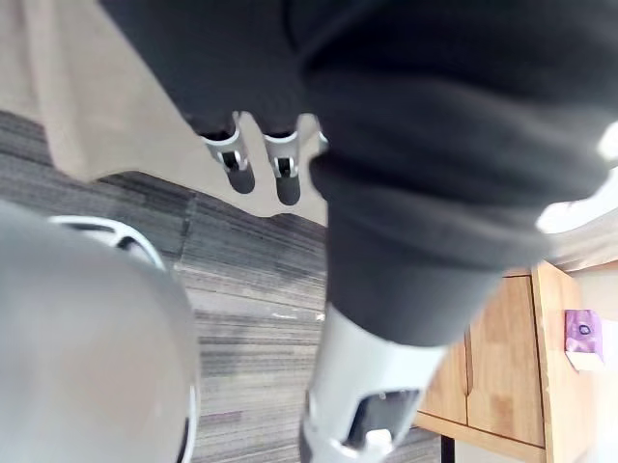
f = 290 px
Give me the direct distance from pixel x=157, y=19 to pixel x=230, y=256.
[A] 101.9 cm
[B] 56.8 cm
[B]
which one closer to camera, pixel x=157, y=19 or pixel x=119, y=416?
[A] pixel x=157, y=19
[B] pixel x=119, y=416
[A]
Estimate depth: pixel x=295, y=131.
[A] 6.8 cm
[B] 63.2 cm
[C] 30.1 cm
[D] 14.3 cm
[D]
